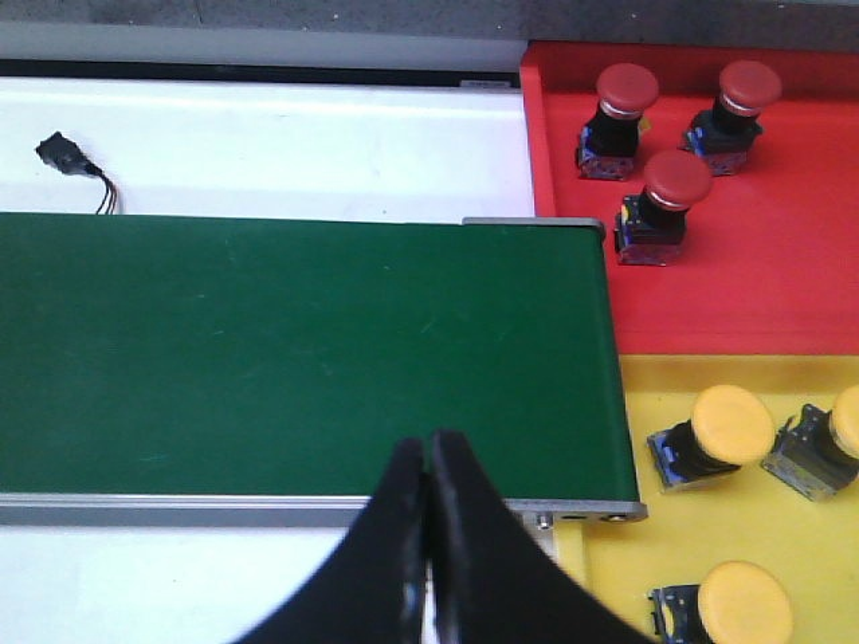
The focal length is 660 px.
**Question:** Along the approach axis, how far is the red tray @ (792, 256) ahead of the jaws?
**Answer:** 0.327 m

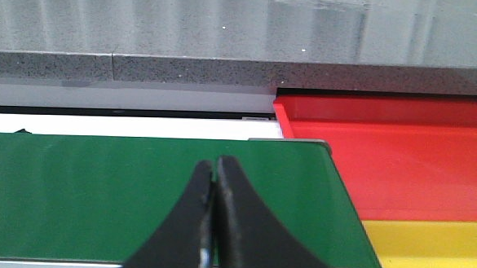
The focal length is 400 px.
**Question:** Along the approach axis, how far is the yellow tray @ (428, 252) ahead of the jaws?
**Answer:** 0.172 m

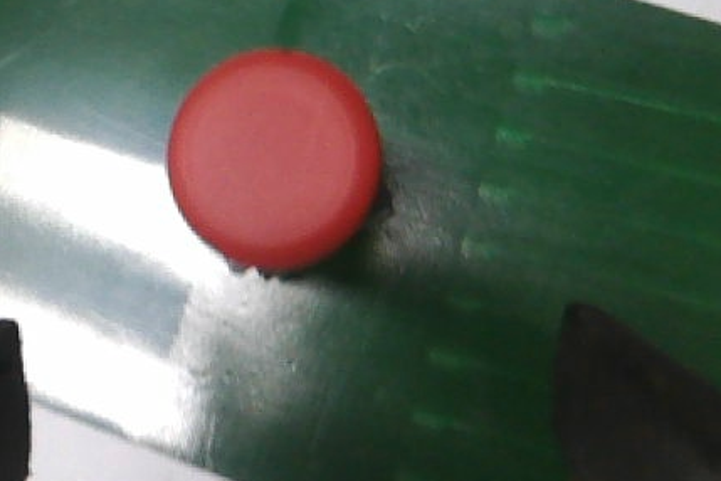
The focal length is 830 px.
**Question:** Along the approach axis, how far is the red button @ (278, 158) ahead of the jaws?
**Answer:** 0.037 m

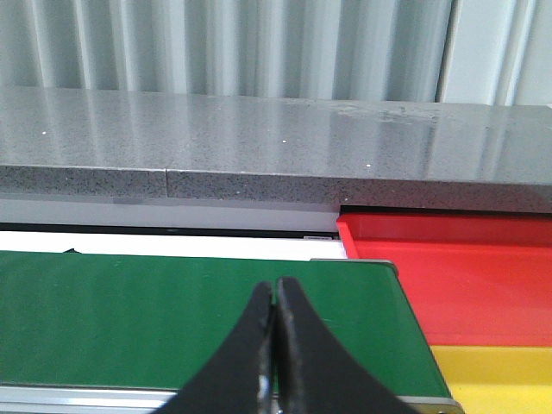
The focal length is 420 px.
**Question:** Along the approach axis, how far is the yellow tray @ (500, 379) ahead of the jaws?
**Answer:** 0.172 m

